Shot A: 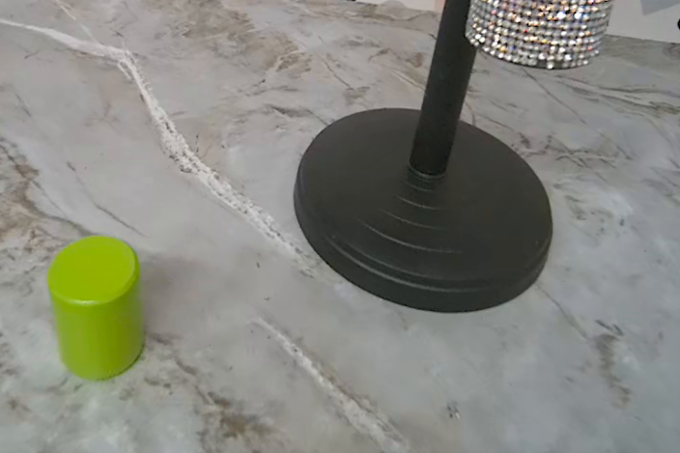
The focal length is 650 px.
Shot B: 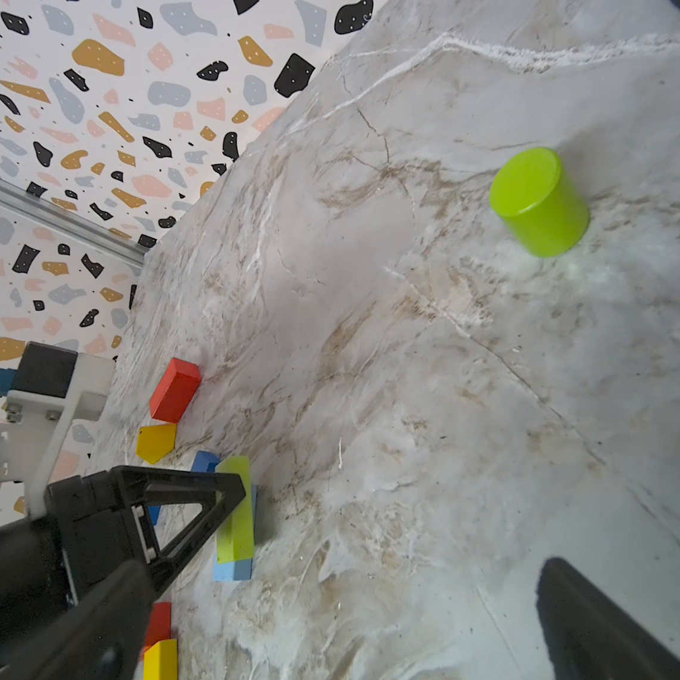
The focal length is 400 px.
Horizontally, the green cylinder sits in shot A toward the left.
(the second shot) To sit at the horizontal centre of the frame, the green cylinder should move left.
